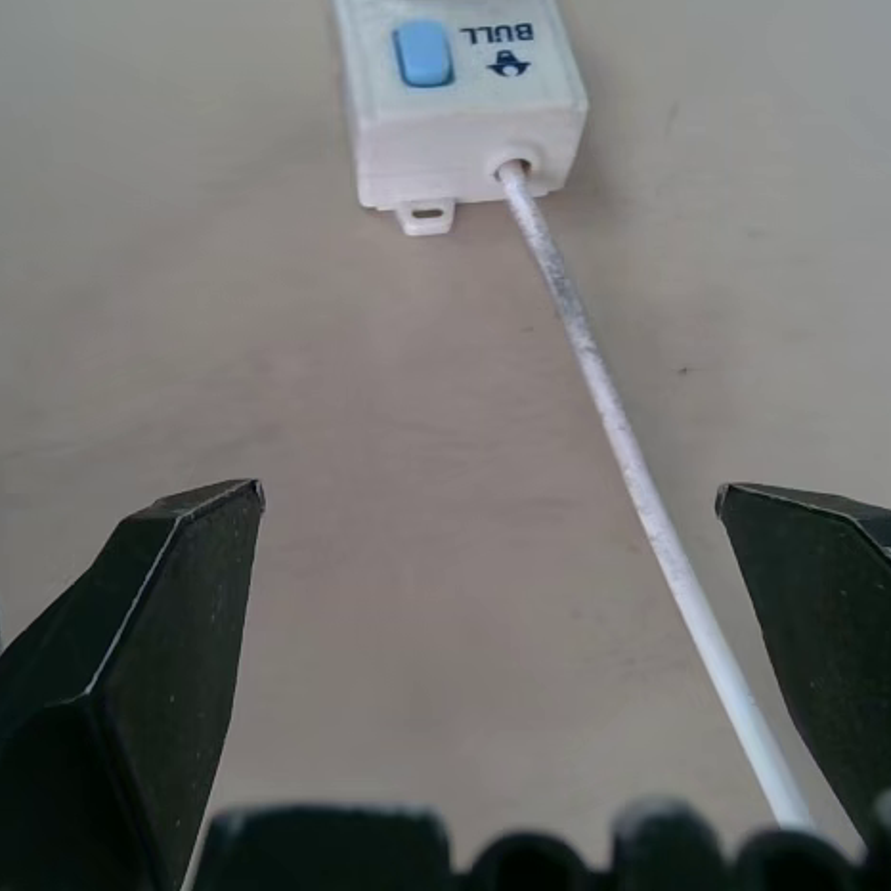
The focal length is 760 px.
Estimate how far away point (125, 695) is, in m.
0.061
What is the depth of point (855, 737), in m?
0.074
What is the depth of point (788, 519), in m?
0.086
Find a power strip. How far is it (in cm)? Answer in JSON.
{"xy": [461, 69], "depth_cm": 17.8}
